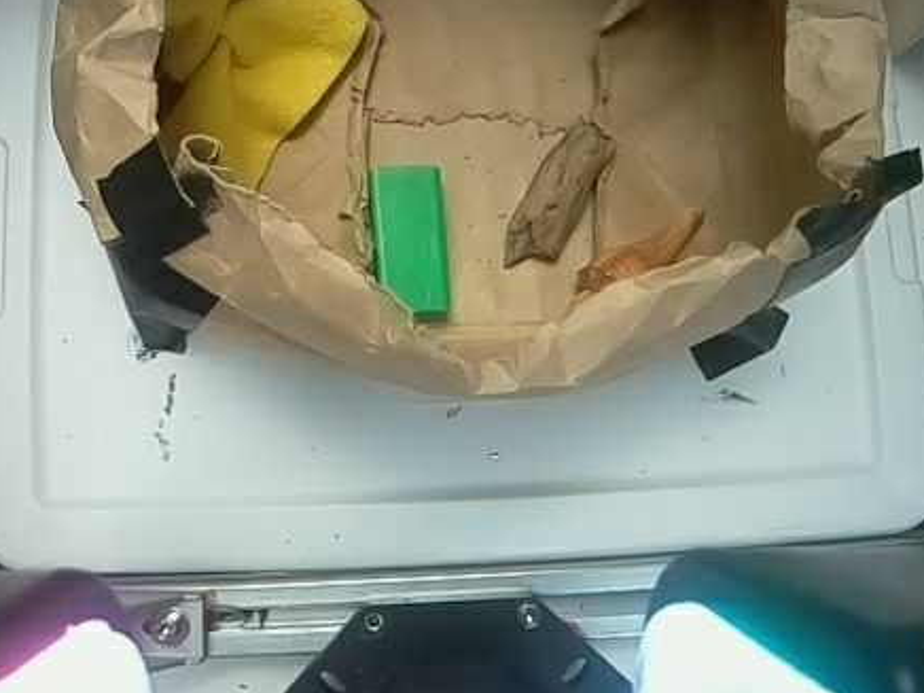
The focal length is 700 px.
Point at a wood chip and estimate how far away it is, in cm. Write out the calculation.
Location: (558, 196)
Edges: (520, 264), (596, 125)
Apparent size = √((596 - 520)² + (264 - 125)²) = 158 px
Physical size ≈ 6.3 cm
Depth = focal length × physical size / apparent size = 700 × 6.3 / 158 = 27.9 cm
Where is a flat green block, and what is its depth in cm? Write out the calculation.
Location: (410, 240)
Edges: (374, 246), (448, 242)
Apparent size = √((448 - 374)² + (246 - 242)²) = 74 px
Physical size ≈ 3.0 cm
Depth = focal length × physical size / apparent size = 700 × 3.0 / 74 = 28.4 cm
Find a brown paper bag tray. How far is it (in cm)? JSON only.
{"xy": [123, 87], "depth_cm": 18.2}
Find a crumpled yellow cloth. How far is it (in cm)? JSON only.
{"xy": [253, 39], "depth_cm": 27.9}
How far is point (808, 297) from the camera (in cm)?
28.8
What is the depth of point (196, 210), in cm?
17.5
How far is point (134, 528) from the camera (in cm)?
28.9
